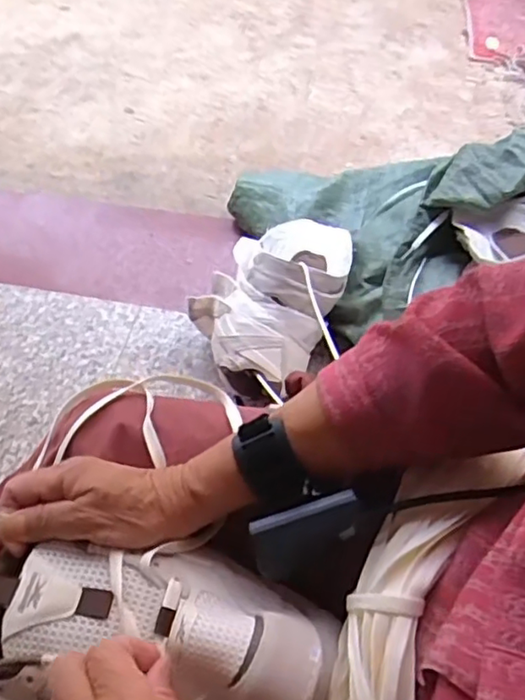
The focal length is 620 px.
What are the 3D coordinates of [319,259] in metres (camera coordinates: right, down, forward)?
(0.093, -0.148, 1.003)

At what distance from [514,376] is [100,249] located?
3.095ft

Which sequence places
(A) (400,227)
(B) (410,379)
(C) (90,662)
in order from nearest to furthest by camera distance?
1. (C) (90,662)
2. (B) (410,379)
3. (A) (400,227)

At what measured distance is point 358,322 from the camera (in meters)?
0.893

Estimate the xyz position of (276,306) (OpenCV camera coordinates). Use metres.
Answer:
(0.020, -0.062, 0.871)

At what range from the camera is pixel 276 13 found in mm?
1829

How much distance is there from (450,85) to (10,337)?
4.025ft

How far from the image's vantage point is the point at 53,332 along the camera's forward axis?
1031mm

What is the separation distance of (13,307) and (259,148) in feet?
2.122

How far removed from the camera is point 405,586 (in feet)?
1.087

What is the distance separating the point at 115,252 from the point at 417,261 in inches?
21.84

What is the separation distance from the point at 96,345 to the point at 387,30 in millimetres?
1302

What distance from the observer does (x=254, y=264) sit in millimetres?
924

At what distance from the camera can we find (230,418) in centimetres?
45.0

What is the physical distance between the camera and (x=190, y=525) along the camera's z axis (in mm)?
379

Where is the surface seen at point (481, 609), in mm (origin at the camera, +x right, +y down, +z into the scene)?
(100, 119, 282)

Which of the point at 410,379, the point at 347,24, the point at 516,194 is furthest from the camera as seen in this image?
the point at 347,24

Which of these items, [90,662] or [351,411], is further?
[351,411]

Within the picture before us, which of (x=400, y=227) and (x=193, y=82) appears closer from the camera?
(x=400, y=227)

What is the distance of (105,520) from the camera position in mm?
365

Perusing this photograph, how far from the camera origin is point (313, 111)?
1.473 metres

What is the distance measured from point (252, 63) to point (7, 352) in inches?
42.09
